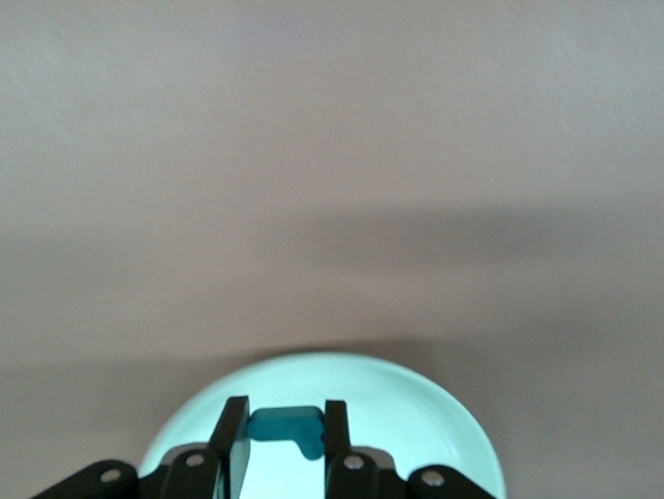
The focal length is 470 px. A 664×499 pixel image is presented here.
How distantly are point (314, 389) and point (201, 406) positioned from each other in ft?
0.19

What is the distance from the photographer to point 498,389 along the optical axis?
263 mm

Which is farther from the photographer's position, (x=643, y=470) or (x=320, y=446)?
(x=643, y=470)

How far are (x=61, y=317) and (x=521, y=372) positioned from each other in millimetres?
251

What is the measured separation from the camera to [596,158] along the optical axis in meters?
0.24

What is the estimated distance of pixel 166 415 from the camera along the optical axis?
25.0 cm

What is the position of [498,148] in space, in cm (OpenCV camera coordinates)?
(8.4, -5.1, 23.7)

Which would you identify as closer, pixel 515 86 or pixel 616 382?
pixel 515 86

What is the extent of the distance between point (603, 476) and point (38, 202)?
1.157 feet

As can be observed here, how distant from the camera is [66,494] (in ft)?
0.33

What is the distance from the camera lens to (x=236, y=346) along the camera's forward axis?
0.804ft

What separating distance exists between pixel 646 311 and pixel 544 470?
0.11m

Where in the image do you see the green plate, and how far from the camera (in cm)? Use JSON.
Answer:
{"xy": [424, 407], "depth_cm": 25.2}

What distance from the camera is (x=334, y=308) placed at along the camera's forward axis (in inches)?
9.67

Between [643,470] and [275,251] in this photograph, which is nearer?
[275,251]

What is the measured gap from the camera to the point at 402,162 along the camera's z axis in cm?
23.4

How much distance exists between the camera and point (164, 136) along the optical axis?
0.22 metres

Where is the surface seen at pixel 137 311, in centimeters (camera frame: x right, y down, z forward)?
(-10.1, 3.2, 23.7)
